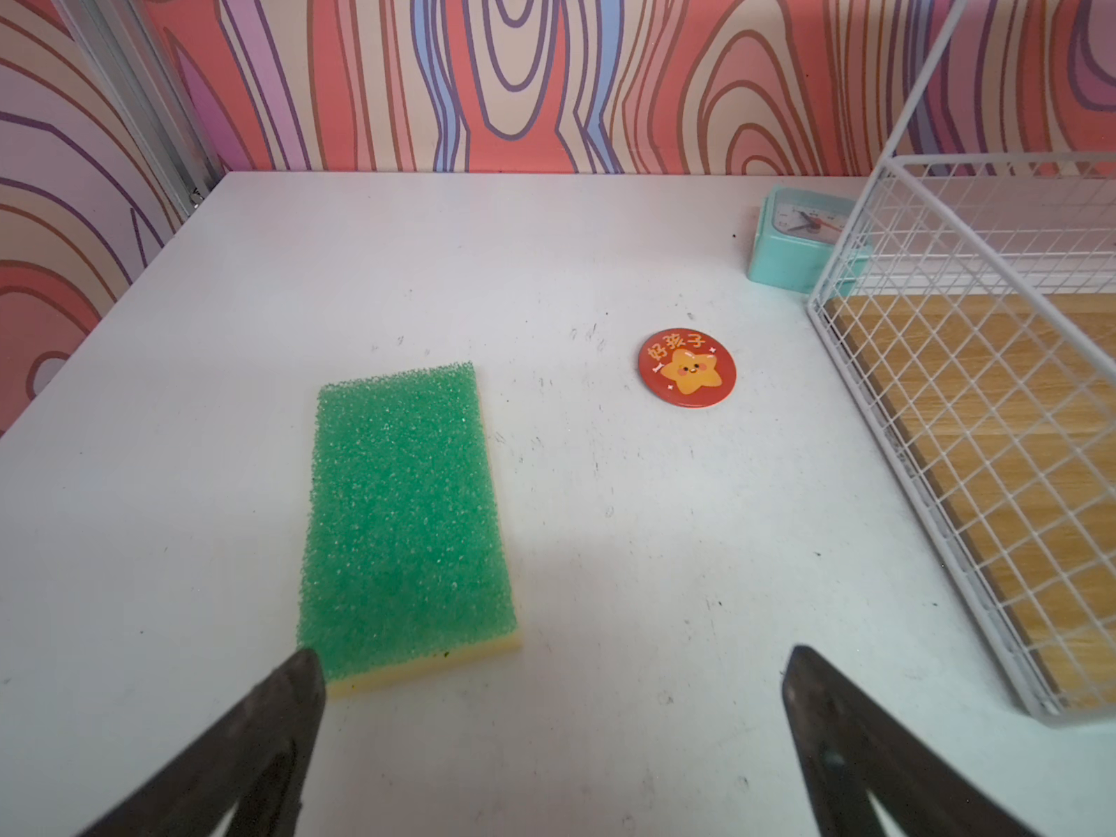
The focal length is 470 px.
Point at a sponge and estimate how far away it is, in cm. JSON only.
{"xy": [406, 585], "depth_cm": 15.8}
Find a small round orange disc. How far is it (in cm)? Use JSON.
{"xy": [685, 364], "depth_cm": 23.9}
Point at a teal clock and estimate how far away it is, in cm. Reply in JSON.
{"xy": [801, 222], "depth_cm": 27.8}
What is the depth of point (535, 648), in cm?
16.4
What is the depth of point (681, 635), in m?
0.167
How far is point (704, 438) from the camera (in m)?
0.219
